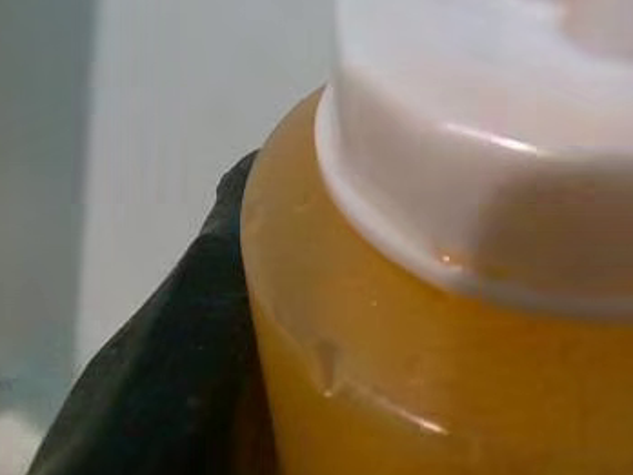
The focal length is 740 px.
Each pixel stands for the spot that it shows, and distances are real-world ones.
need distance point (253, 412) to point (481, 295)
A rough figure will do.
about 2 centimetres
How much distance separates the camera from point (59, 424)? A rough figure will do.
about 6 centimetres
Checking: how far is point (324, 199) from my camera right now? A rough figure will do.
about 6 centimetres
